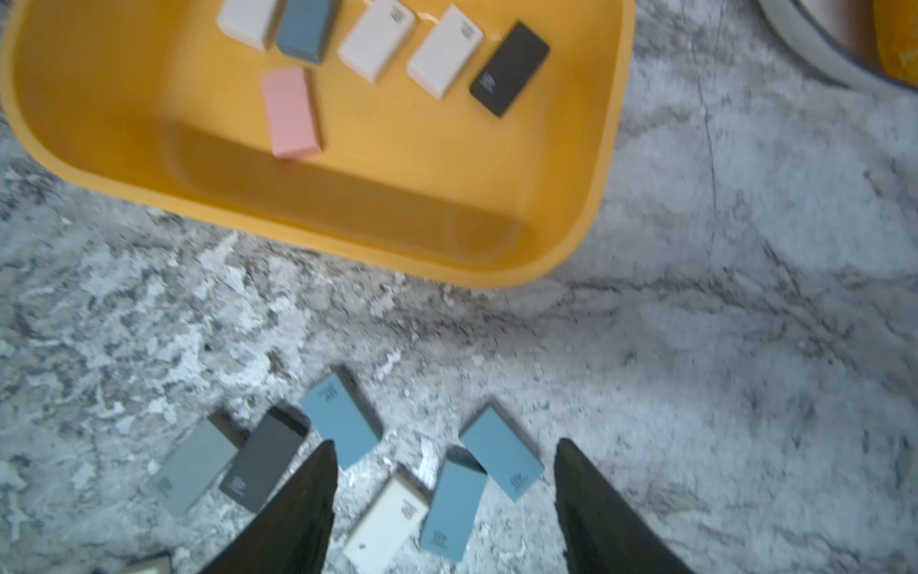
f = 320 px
To move the view from the pink eraser seen at column 291, row 120 over to the white eraser seen at column 444, row 52, should the frame pan left or right?
=> Right.
Suppose the image is mirrored top-to-bottom; is the blue eraser seen at column 489, row 437 then positioned higher in it than the pink eraser seen at column 291, row 120?
=> Yes.
If you're looking at the pink eraser seen at column 291, row 120 in the image and want to look at the blue eraser seen at column 489, row 437 next, which way do you shift your gaze, right or left?
=> Right.
Suppose the image is rotated 180 degrees. Which of the pink eraser seen at column 291, row 120 or the blue eraser seen at column 489, row 437 would end up nearer the top edge?
=> The blue eraser.
